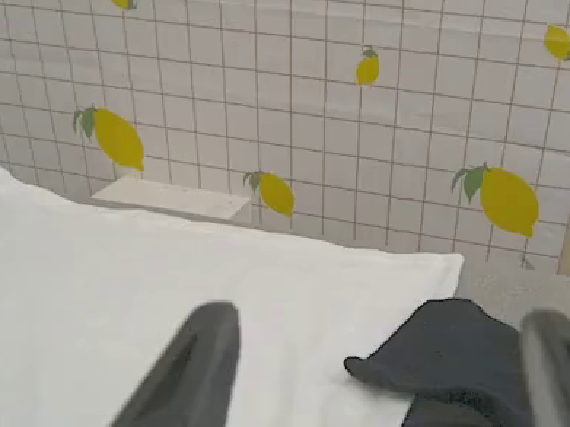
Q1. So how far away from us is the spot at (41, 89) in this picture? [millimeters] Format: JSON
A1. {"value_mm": 1177}

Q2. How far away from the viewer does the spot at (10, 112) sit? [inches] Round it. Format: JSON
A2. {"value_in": 48}

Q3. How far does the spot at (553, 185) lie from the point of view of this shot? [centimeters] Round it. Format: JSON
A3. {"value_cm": 93}

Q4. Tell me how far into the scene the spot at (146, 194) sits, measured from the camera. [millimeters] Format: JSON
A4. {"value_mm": 1121}

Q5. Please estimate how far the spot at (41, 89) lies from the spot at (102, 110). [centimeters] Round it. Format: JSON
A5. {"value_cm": 11}

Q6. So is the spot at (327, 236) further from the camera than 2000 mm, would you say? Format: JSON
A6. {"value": false}

